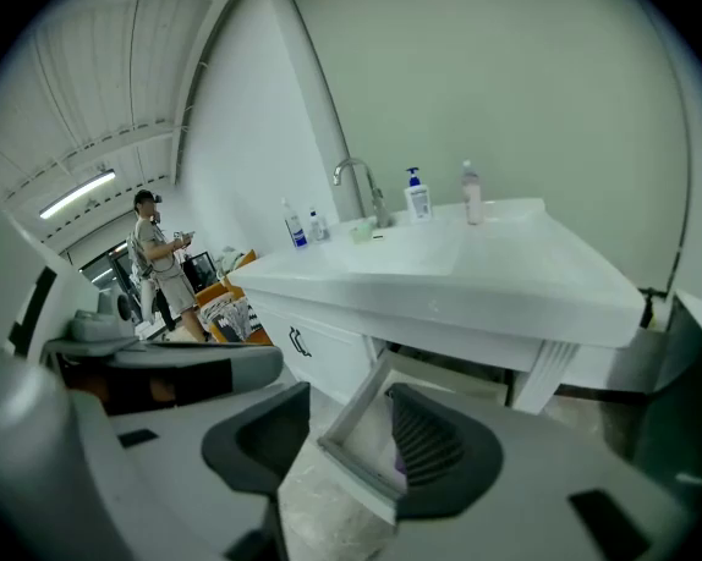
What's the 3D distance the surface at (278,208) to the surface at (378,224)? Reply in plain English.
It's about 74.4 cm.

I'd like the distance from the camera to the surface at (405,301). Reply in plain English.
Maybe 20.4 cm.

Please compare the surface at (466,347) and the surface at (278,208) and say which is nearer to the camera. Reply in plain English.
Should be the surface at (466,347).

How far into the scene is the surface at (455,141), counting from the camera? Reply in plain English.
55.3 cm or so.

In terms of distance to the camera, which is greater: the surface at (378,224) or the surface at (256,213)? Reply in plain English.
The surface at (256,213) is the more distant one.

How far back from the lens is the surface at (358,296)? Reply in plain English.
Depth: 24.8 cm.

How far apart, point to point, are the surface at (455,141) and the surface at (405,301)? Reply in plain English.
Estimated: 73.4 cm.

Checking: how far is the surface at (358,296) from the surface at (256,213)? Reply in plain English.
My estimate is 137.1 cm.

